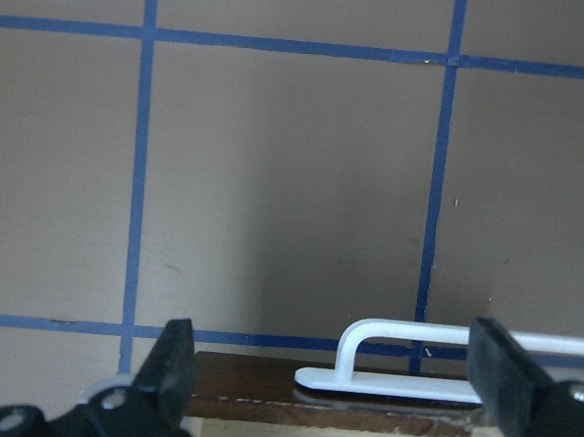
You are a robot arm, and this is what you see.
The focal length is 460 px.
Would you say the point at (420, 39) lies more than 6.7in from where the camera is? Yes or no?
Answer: yes
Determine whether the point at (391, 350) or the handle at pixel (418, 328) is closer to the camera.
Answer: the handle at pixel (418, 328)
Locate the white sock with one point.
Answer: can't see any white sock
